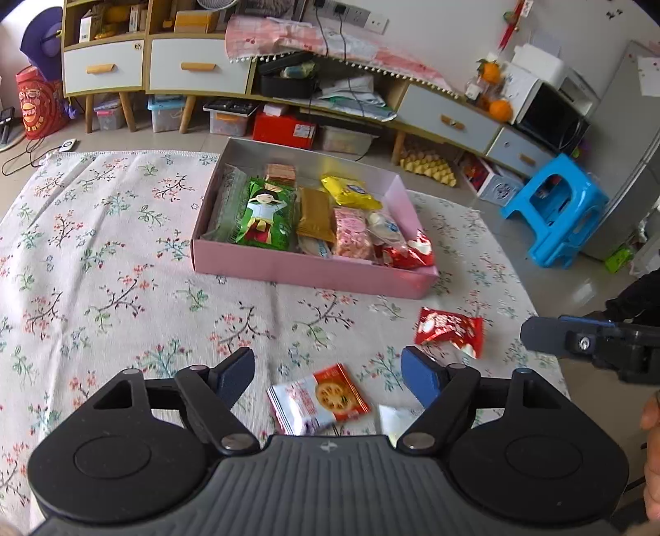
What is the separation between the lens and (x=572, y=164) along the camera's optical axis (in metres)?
0.937

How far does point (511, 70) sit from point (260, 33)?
1058 millimetres

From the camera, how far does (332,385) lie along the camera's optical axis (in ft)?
0.800

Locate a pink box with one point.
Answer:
[314,270]

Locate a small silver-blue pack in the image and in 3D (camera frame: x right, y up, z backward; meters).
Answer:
(394, 419), at (0.057, -0.118, -0.239)

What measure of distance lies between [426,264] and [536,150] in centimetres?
132.6

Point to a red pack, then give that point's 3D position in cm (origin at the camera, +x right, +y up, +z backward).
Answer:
(450, 331), at (12.3, -5.1, -28.9)

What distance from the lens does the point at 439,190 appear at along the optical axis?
3.984ft

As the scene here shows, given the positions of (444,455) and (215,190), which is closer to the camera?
(444,455)

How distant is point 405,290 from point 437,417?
26.5cm

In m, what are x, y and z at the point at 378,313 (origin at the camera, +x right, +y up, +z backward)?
(0.053, -0.034, -0.316)

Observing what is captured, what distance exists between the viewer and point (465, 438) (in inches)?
2.28

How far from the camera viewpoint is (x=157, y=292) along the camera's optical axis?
25.3cm

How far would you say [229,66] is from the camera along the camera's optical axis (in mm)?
790

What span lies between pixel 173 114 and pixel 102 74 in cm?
34.7

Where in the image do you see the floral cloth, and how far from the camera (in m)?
(103, 256), 0.253 m

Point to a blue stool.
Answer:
(557, 210)

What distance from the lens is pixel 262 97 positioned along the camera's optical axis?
910mm

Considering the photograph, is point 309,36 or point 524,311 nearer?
point 524,311

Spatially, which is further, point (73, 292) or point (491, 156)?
point (491, 156)

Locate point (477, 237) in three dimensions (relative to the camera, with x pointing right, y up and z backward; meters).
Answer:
(0.255, 0.073, -0.476)

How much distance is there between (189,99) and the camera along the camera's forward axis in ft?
2.874

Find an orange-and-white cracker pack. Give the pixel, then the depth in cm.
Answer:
[318,398], 23.3 cm
